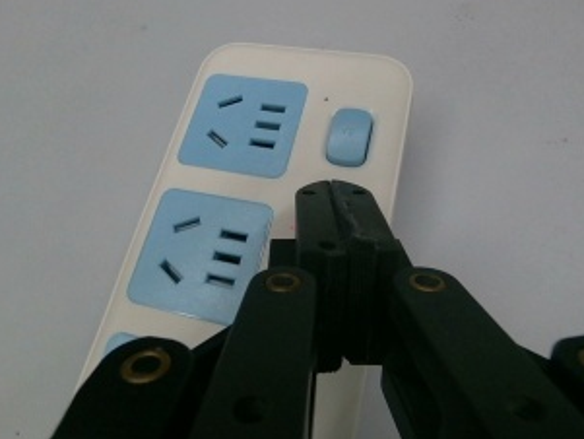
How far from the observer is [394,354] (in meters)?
0.08

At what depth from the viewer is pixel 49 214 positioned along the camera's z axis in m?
0.16

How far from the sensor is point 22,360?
143mm

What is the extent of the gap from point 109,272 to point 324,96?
0.317 ft

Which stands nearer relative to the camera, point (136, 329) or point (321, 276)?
point (321, 276)

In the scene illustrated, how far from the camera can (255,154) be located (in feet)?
0.41

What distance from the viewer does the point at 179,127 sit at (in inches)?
5.29

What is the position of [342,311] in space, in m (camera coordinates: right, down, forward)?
(0.010, 0.017, 0.080)

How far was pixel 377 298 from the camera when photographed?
8.0cm

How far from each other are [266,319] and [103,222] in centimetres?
11.6

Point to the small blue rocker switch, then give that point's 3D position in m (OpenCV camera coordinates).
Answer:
(348, 135), at (0.017, -0.025, 0.123)

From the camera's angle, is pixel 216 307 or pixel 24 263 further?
pixel 24 263

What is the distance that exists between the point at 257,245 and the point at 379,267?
1.74 inches

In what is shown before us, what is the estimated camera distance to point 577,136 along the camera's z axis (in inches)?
5.74

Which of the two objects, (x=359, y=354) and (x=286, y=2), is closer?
(x=359, y=354)

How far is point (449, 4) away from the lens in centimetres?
17.6

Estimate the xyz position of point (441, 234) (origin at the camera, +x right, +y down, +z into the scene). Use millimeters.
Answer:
(50, 5, 140)

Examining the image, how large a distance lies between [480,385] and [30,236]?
0.16m
